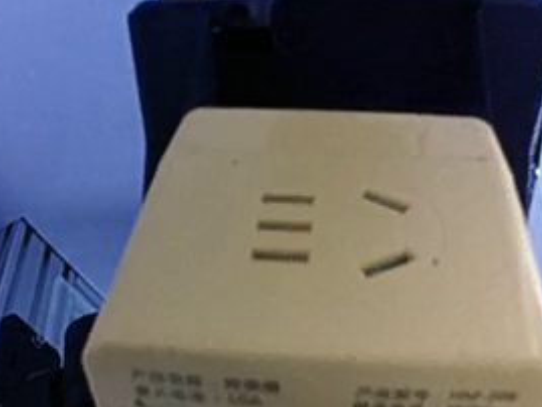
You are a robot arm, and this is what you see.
Q1. Give the depth of the spot at pixel (184, 250) relative to the camera.
[1] 15.6 in [2] 3.6 in [3] 7.5 in
A1. [2] 3.6 in

Q2. Estimate depth: the spot at pixel (182, 158).
[1] 8.1 in [2] 4.3 in
A2. [2] 4.3 in

Q3. depth of the spot at pixel (45, 355)
[1] 38.0 in [2] 65.9 in [3] 21.9 in [4] 114.4 in
A3. [3] 21.9 in

Q4. Is the spot at pixel (77, 305) less than 10 in out from the lens?
[1] Yes [2] No
A4. [2] No

